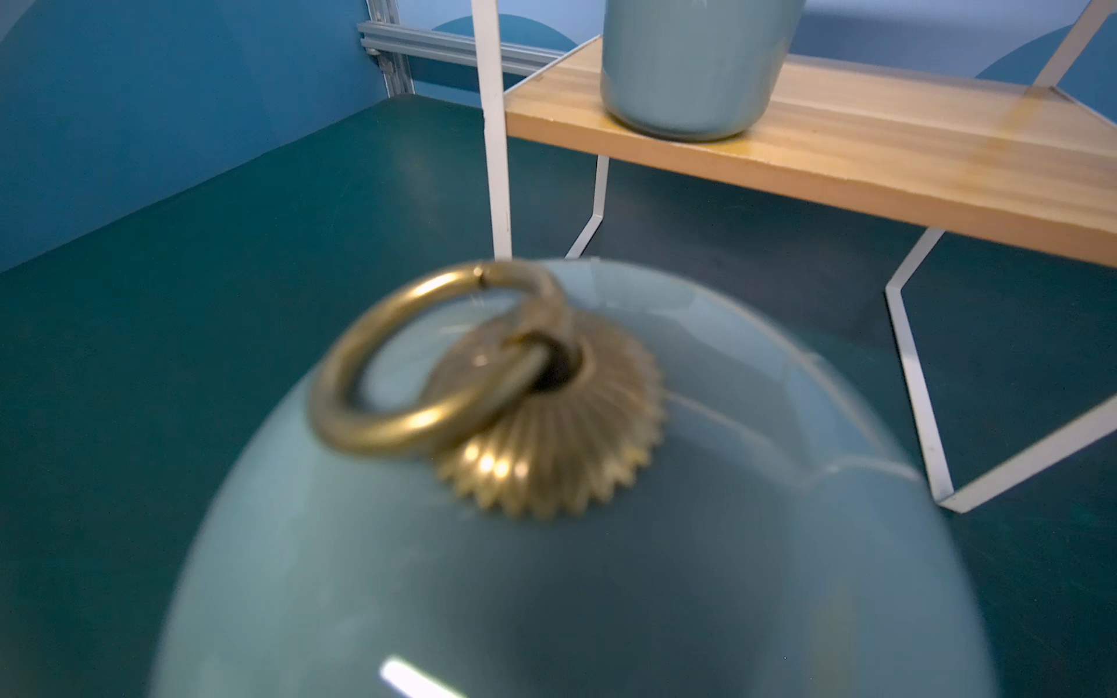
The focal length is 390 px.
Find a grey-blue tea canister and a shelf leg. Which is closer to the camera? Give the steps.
Grey-blue tea canister: pixel (692, 56), depth ≈ 15.5 cm
Shelf leg: pixel (599, 214), depth ≈ 45.5 cm
Depths: 15.5 < 45.5
Closer to the camera: grey-blue tea canister
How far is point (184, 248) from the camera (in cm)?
39.6
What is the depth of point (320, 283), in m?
0.367
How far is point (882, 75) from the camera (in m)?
0.258
